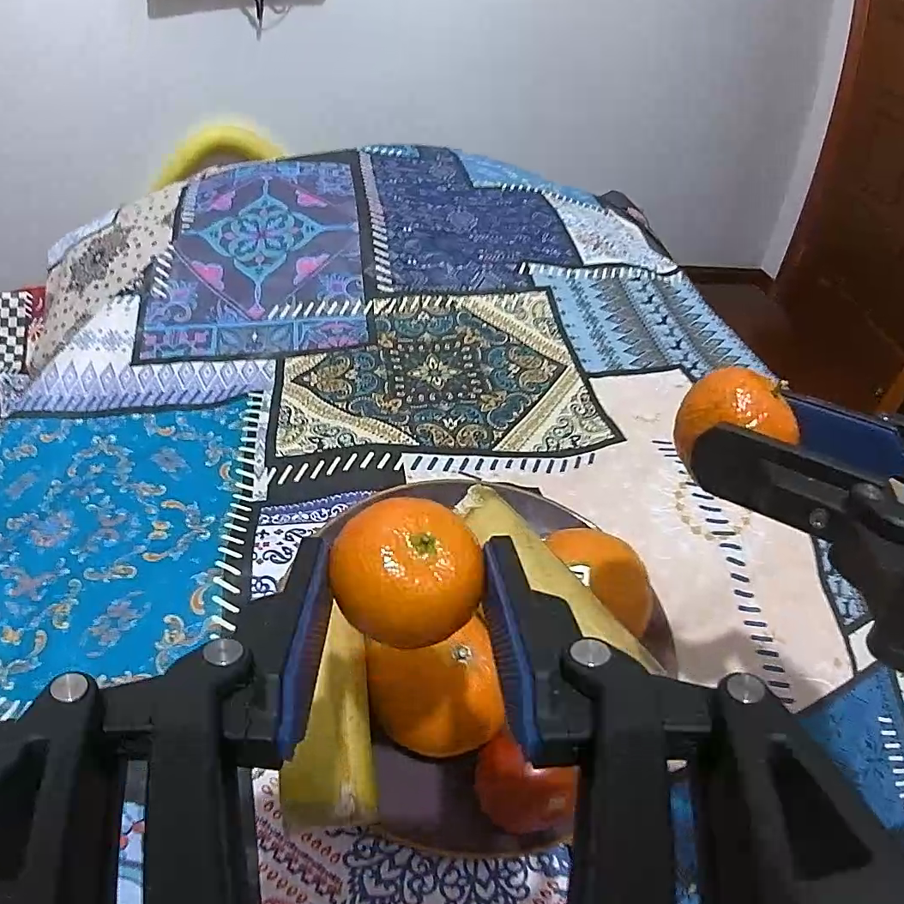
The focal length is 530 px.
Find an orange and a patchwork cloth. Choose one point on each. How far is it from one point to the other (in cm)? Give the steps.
Orange: pixel (406, 568), depth ≈ 10.4 cm
Patchwork cloth: pixel (87, 486), depth ≈ 30.0 cm
Difference across the image ≈ 21.4 cm
Depth difference = 30.0 − 10.4 = 19.6 cm
Straight-line distance = √(difference across the image² + depth difference²) = √(21.4² + 19.6²) = 29.0 cm
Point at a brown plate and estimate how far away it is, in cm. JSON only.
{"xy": [430, 808], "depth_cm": 16.9}
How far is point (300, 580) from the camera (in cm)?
10.0
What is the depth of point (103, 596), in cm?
22.8
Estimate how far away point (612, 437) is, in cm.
35.7
